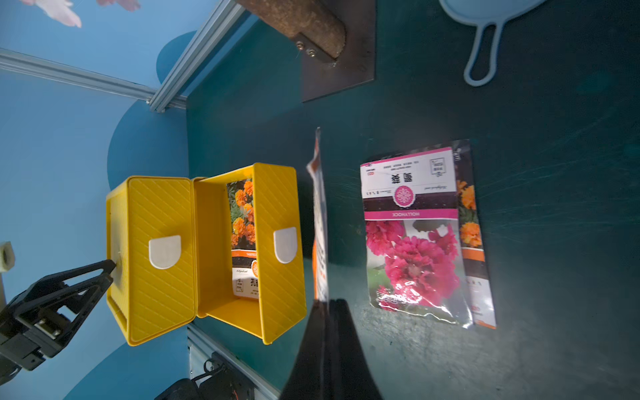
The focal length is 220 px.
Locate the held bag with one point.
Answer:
(320, 225)

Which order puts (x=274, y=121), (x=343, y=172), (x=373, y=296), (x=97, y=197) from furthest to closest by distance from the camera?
(x=97, y=197), (x=274, y=121), (x=343, y=172), (x=373, y=296)

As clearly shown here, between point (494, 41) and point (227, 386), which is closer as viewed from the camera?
point (494, 41)

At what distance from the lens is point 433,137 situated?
0.832ft

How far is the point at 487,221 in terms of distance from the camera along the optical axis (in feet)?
0.723

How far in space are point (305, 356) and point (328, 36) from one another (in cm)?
34.1

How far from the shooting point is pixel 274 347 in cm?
44.4

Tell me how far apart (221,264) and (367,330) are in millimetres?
251

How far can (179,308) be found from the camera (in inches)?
11.74

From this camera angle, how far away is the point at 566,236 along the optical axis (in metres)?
0.184

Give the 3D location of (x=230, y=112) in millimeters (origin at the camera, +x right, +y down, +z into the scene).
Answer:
(-223, -187, 566)

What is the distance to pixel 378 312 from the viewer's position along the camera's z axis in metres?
0.298

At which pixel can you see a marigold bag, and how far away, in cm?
[471,221], 22.7 cm

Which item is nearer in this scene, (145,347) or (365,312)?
(365,312)

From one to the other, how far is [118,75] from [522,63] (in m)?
0.945

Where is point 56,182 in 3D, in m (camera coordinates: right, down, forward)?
(-0.701, -0.021, 0.596)

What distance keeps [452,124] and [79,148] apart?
909 mm

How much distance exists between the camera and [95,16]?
0.485 m

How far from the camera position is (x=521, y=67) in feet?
0.664
